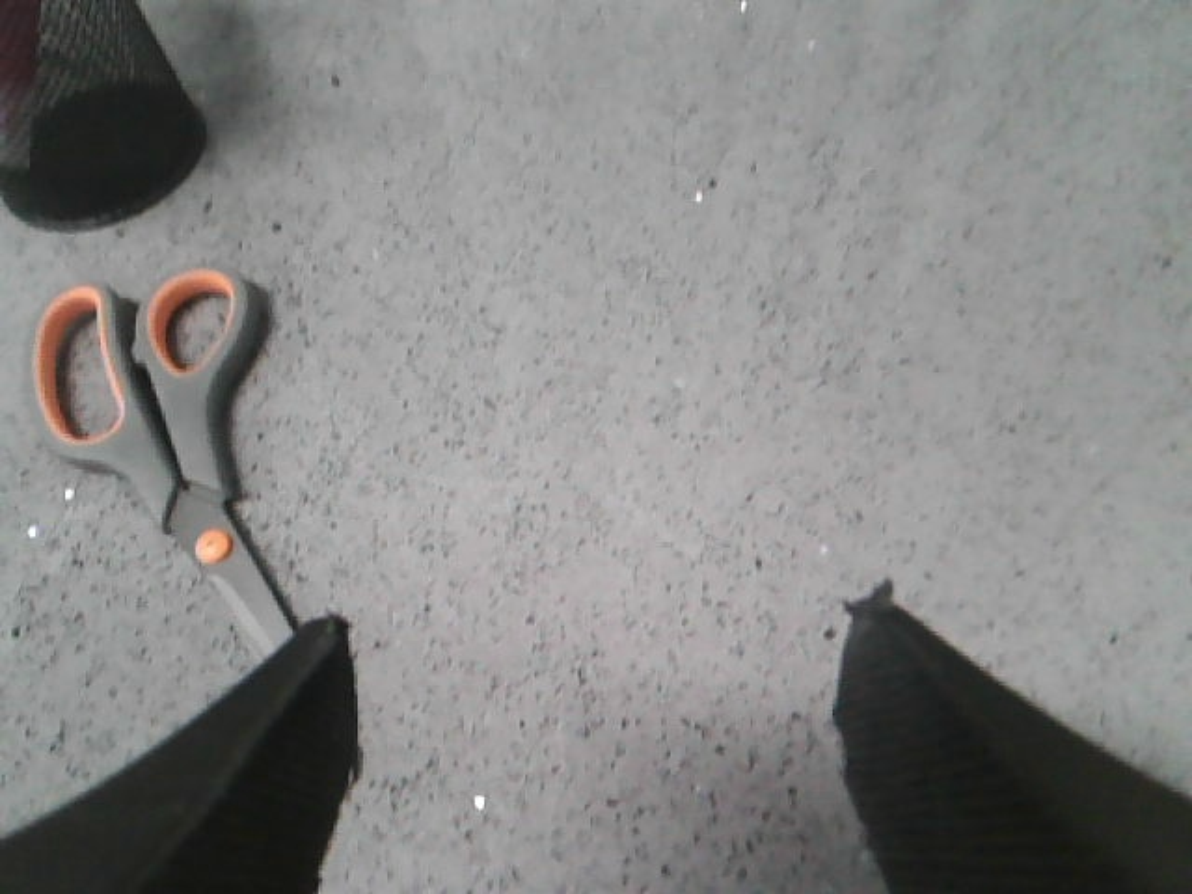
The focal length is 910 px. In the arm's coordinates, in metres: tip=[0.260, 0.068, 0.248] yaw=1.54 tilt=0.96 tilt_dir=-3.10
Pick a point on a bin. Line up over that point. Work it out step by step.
Bin: pixel (94, 112)
Going straight down, the gripper lands at: (667, 857)
Error right in the picture ≈ -0.190 m
Error up in the picture ≈ 0.247 m
Picture right, in the arm's axes = (cos(yaw), sin(yaw)) = (cos(1.54), sin(1.54)) = (0.031, 1.000)
Picture up, in the arm's axes = (-sin(yaw), cos(yaw)) = (-1.000, 0.031)
Move = error right × picture right + error up × picture up = -0.190 × (0.031, 1.000) + 0.247 × (-1.000, 0.031) = (-0.253, -0.182) m
Goal = tip + move = (0.260, 0.068) + (-0.253, -0.182) = (0.007, -0.114) m
Length of the move = √((-0.253)² + (-0.182)²) = 0.312 m
Lined up already (within 0.02 m)? 0.312 ≥ 0.02, so no
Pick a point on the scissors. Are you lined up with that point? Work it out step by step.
Scissors: pixel (159, 419)
Going straight down, the gripper lands at: (667, 857)
Error right in the picture ≈ -0.156 m
Error up in the picture ≈ 0.134 m
Picture right, in the arm's axes = (cos(yaw), sin(yaw)) = (cos(1.54), sin(1.54)) = (0.031, 1.000)
Picture up, in the arm's axes = (-sin(yaw), cos(yaw)) = (-1.000, 0.031)
Move = error right × picture right + error up × picture up = -0.156 × (0.031, 1.000) + 0.134 × (-1.000, 0.031) = (-0.139, -0.152) m
Goal = tip + move = (0.260, 0.068) + (-0.139, -0.152) = (0.121, -0.084) m
Length of the move = √((-0.139)² + (-0.152)²) = 0.206 m
Lined up (within 0.02 m)? 0.206 ≥ 0.02, so no
